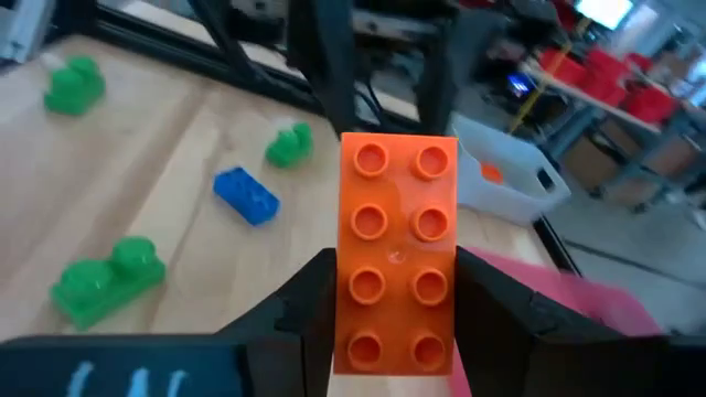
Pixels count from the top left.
Taking the small green two-stud block @ (99, 286) as reference, does the blue block @ (238, 189) lie to the right or left of it in the picture?
right
Looking at the picture, is the small green two-stud block @ (99, 286) down or up from the blue block @ (238, 189)? Just say which.
down
Is the blue block @ (238, 189) a place that the orange block @ (395, 253) reaches by moving closer to the camera or farther from the camera?
farther
To head to the orange block @ (395, 253), should the blue block @ (238, 189) move down or up in the image?
down
With the orange block @ (395, 253) as the destination, does the small green two-stud block @ (99, 286) travel closer to the camera or farther from the camera?
closer
For the orange block @ (395, 253) to end up at the blue block @ (238, 189), does it shift right or left?
left
Can you tell me if the blue block @ (238, 189) is too wide for a gripper that opens to 7 centimetres? Write 1 for yes and 0 for no.
0
Compared with 8 centimetres, is the orange block @ (395, 253) narrower? Write 1 for yes and 0 for no.
1
